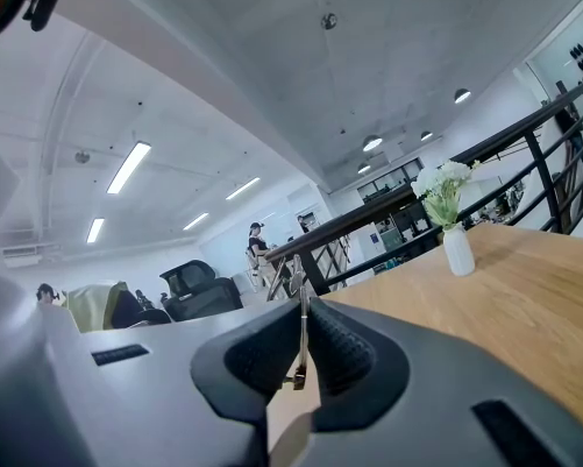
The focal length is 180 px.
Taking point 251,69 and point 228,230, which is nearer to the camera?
point 251,69

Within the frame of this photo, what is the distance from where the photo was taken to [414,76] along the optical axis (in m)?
2.64

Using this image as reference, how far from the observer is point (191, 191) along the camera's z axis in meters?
4.85

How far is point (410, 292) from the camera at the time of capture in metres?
0.41

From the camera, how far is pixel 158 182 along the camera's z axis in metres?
3.72

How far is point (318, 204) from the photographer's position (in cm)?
527.5

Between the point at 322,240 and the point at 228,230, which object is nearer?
the point at 322,240

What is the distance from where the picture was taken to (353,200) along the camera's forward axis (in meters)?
6.13

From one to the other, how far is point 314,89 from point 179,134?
282.4 cm

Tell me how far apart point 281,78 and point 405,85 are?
332.6 cm

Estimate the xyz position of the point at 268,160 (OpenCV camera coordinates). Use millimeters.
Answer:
(-769, -2311, 5263)

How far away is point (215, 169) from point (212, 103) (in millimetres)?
3967

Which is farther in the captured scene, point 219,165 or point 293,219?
point 293,219

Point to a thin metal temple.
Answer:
[303, 349]

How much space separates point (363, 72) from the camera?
249.4 cm

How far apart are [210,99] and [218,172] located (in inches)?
163.26

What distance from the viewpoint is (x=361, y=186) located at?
237.95 inches

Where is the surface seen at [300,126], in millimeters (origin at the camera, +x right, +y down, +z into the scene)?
(192, -2582, 3769)
